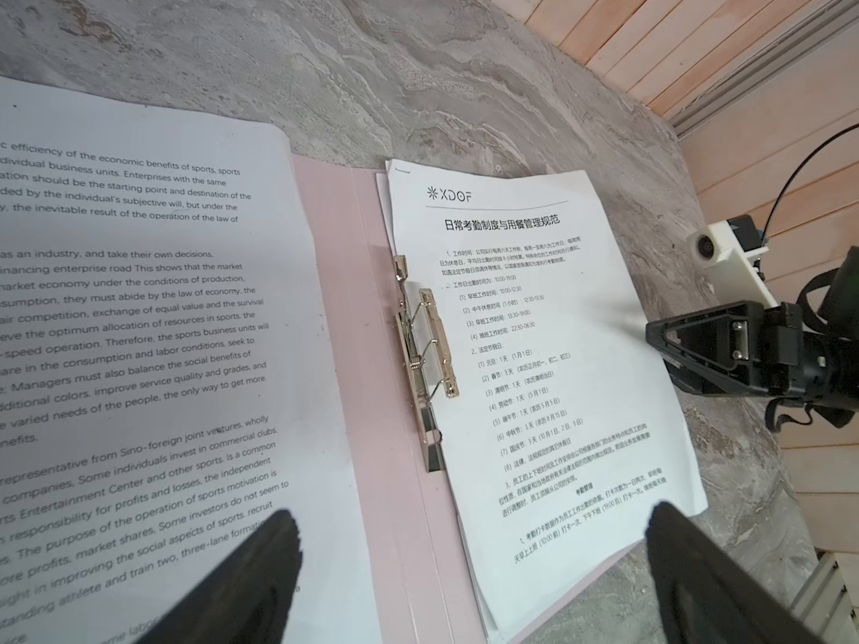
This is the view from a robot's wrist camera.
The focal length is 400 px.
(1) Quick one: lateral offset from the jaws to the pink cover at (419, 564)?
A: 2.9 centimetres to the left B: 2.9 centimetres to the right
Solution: A
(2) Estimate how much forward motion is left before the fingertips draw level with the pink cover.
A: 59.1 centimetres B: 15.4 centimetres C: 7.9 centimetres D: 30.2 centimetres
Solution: C
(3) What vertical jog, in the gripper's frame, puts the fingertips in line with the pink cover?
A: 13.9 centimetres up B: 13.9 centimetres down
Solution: B
